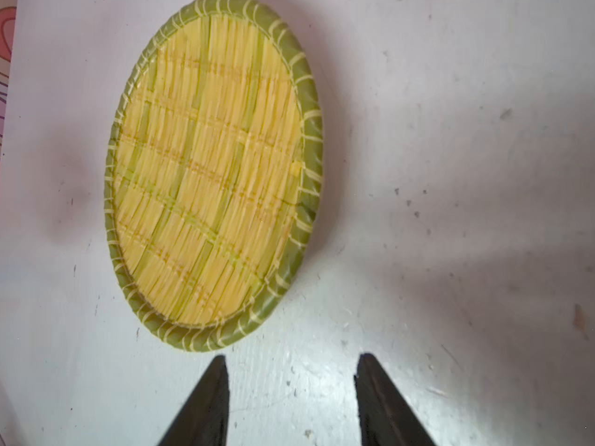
The left/right displacement of the plate at (211, 170) relative to the tool tip is 5cm left.
The plate at (211, 170) lies ahead of the gripper tips, along the gripper axis, by 11cm.
